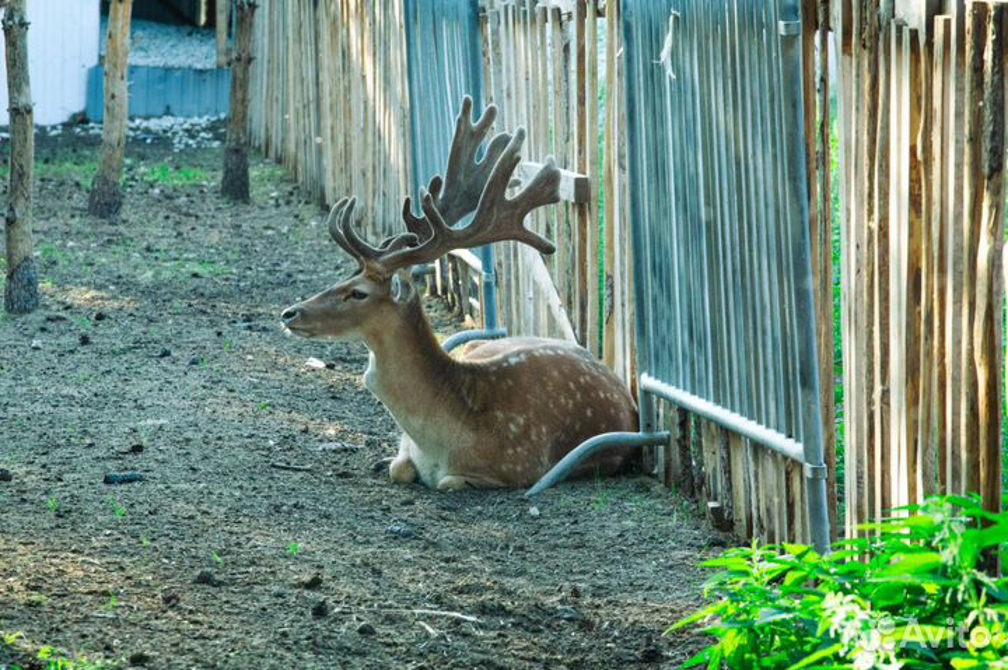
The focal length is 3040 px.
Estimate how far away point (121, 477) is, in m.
13.68
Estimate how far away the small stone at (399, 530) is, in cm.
1270.3
